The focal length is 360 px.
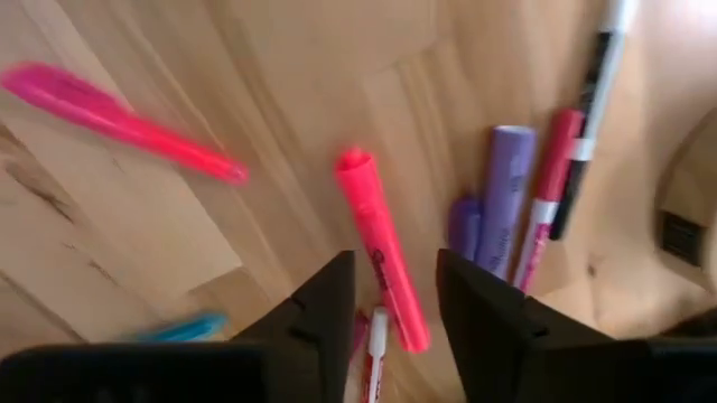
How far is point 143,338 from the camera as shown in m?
0.18

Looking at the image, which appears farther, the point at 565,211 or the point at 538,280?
the point at 538,280

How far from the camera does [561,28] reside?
0.16 m

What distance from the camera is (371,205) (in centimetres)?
16.7

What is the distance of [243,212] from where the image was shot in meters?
0.17

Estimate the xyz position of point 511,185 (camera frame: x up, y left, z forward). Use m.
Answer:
(0.008, -0.071, 0.173)

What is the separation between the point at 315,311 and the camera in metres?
0.07

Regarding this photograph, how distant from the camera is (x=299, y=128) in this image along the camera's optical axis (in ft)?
0.52

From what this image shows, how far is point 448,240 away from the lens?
19.6 centimetres

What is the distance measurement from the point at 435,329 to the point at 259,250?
4.66 inches

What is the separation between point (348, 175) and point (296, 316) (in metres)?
0.10

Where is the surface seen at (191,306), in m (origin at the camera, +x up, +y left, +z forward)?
(-0.052, 0.087, 0.182)

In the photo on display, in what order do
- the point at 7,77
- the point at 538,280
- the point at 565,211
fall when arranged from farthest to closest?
1. the point at 538,280
2. the point at 565,211
3. the point at 7,77

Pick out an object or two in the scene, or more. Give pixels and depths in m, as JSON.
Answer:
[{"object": "pink highlighter", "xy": [381, 246], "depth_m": 0.177}, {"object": "purple marker", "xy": [505, 191], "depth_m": 0.175}]

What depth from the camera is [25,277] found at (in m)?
0.16

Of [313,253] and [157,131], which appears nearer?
[157,131]

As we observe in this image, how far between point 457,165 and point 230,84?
10.9 cm

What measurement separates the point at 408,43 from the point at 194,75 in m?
0.09
